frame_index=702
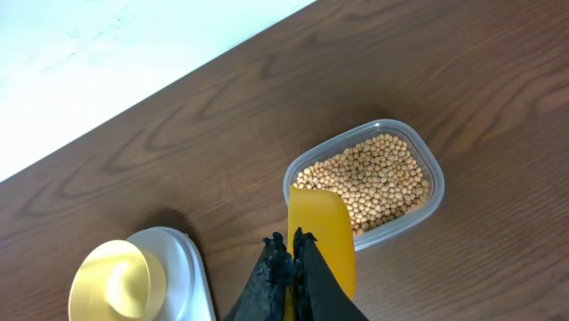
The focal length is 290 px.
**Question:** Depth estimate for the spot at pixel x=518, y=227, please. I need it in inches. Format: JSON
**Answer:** {"value_in": 12.2}

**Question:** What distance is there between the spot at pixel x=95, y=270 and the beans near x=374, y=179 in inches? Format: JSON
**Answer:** {"value_in": 14.2}

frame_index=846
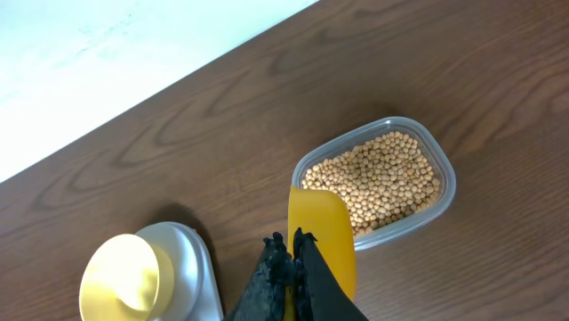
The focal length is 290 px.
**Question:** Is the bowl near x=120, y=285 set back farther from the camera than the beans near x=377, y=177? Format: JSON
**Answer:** {"value": true}

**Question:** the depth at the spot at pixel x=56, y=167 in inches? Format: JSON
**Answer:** {"value_in": 22.7}

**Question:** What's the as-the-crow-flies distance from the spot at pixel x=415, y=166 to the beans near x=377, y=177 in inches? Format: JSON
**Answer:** {"value_in": 1.6}

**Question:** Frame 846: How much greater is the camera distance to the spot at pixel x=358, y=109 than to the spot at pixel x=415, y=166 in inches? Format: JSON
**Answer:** {"value_in": 4.1}

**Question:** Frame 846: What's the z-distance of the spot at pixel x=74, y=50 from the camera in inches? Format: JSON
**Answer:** {"value_in": 17.0}

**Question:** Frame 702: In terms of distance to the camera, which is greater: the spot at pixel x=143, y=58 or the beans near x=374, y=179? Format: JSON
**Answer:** {"value": "spot at pixel x=143, y=58"}

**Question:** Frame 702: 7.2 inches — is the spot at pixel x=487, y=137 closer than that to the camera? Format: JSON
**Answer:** {"value": false}

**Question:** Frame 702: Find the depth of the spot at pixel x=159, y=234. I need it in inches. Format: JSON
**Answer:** {"value_in": 15.6}

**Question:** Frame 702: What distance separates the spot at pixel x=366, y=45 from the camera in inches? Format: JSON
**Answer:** {"value_in": 17.9}

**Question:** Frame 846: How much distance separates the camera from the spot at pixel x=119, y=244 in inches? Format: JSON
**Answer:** {"value_in": 14.2}

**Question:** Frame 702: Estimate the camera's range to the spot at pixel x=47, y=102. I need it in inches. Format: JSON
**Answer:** {"value_in": 19.0}

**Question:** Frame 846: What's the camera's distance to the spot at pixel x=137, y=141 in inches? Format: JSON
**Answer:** {"value_in": 20.8}

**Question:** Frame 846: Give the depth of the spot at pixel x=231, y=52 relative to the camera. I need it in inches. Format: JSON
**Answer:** {"value_in": 21.1}

